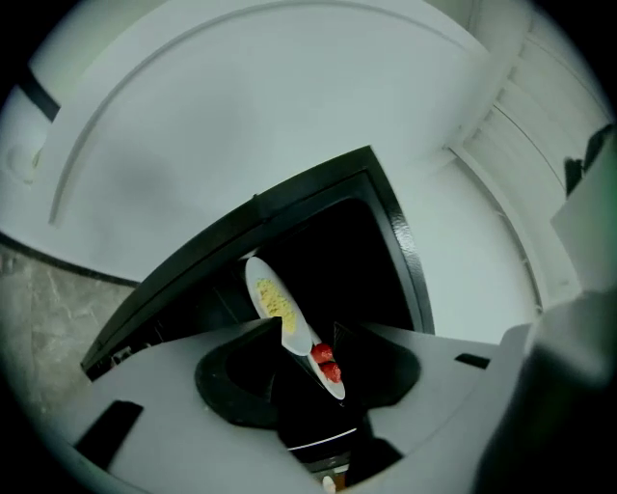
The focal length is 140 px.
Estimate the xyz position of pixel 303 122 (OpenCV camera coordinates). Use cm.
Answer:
(-2.2, -41.0, 39.7)

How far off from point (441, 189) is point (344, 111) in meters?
1.12

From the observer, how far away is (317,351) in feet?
0.66

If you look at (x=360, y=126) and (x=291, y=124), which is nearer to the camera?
(x=291, y=124)

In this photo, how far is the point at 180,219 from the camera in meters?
0.42

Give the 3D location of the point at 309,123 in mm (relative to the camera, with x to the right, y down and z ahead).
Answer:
(1, -415, 411)

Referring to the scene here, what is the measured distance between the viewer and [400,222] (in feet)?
0.40

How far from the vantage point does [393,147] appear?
27.77 inches

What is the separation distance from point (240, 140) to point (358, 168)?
1.396ft

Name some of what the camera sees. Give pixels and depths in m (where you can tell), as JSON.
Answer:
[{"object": "strawberries", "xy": [328, 365], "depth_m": 0.195}, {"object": "yellow plate", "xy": [270, 295]}]

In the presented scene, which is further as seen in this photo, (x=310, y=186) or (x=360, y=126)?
(x=360, y=126)

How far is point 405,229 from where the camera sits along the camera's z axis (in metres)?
0.12

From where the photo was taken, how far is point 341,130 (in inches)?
19.09

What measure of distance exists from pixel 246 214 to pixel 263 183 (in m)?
0.50

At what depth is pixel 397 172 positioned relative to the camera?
97.3 cm

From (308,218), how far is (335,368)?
0.24 meters

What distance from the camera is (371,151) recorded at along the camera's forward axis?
4.38 inches

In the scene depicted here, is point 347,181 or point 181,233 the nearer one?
point 347,181
